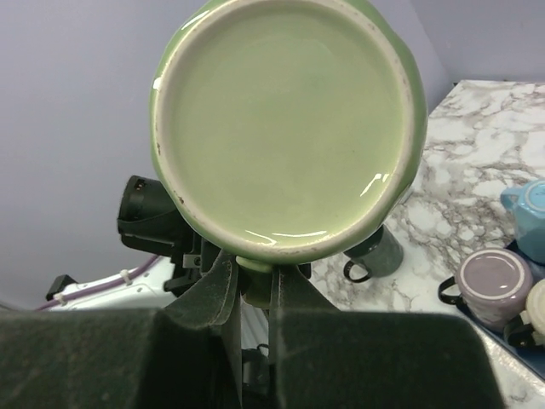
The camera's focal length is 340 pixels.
please estimate depth for the surface at <110, 210>
A rough figure will do. About 68 cm.
how far between the surface at <493, 198> and the surface at <270, 123>
A rough figure will do. 62 cm
the depth at the surface at <128, 205>? A rough figure will do. Depth: 28 cm.
Is the surface at <270, 123> nearer to the point the photo was taken from than the surface at <106, 36>? Yes or no? yes
how far the surface at <110, 210> from the surface at <106, 36>
A rough figure will do. Estimated: 32 cm.
